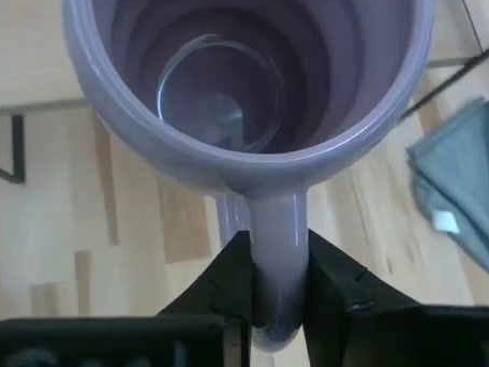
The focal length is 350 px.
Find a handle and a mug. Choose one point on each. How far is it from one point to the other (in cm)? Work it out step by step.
Handle: pixel (279, 229), depth: about 8.3 cm
Mug: pixel (310, 81), depth: about 14.4 cm
Gap in the image plane: about 5.7 cm
Depth gap = 14.4 - 8.3 = 6.1 cm
Straight-line distance = sqrt(gap in the image plane^2 + depth gap^2) = sqrt(5.7^2 + 6.1^2) = 8.3 cm
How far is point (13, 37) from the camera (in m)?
0.234
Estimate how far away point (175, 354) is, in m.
0.036
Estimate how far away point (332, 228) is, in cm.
36.9
